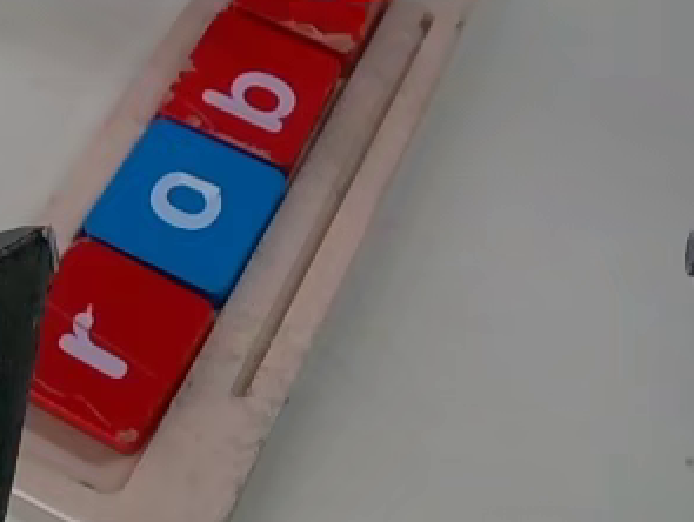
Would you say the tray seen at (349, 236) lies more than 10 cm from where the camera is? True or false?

True.

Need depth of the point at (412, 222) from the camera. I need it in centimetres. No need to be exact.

20 cm, roughly.

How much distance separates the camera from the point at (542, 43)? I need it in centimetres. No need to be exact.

About 22 cm from the camera.

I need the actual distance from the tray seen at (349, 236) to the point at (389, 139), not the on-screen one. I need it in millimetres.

About 26 mm.

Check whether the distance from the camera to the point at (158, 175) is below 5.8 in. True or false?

False.

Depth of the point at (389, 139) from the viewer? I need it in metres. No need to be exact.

0.20 m, roughly.

